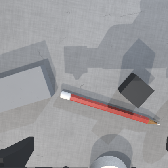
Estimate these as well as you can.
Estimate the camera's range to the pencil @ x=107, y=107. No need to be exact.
9 in

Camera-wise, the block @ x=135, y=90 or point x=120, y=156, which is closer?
the block @ x=135, y=90

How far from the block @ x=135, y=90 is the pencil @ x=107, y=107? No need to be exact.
2 in

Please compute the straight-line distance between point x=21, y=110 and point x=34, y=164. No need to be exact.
3 in

